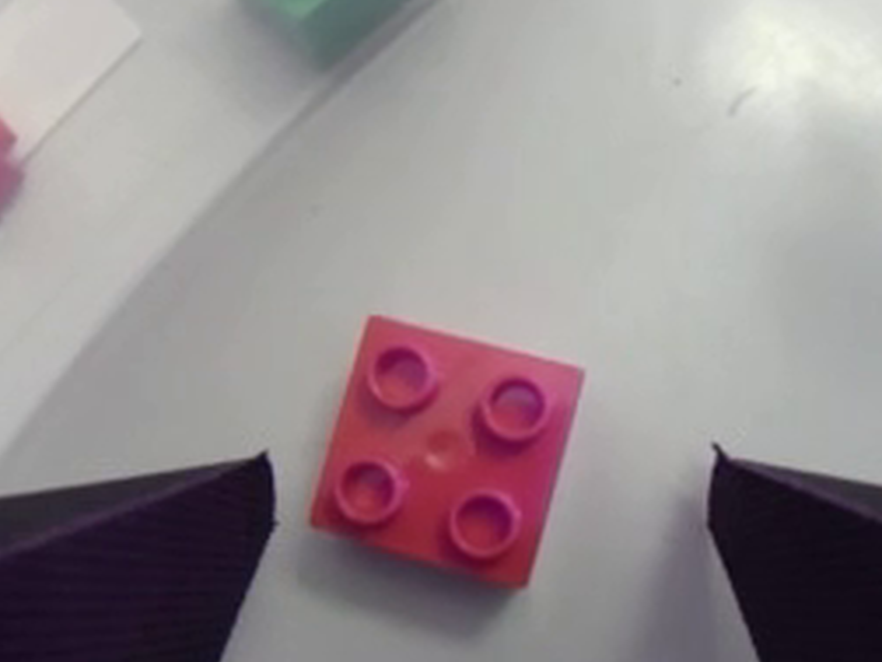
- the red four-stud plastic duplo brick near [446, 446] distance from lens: 4.2 inches.
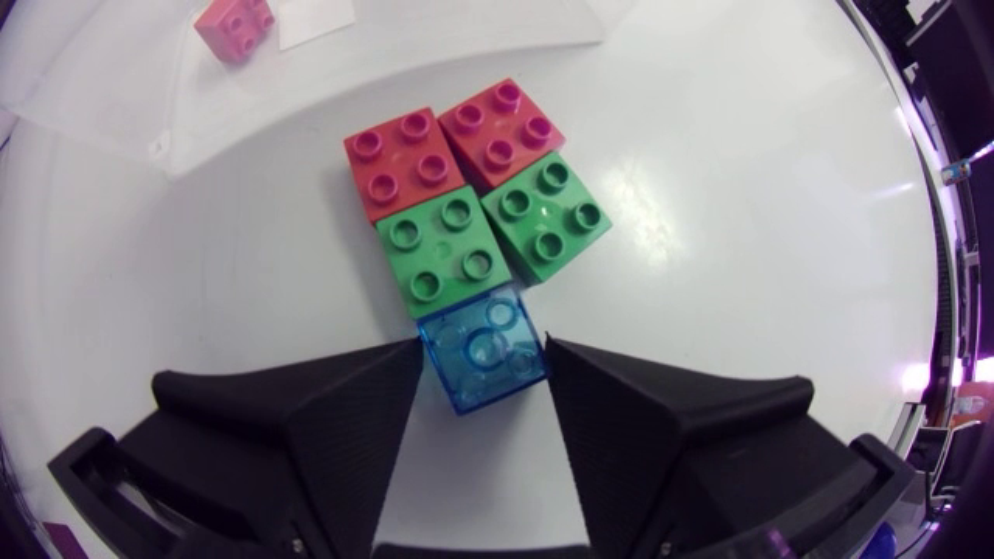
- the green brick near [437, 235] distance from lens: 4.1 inches.
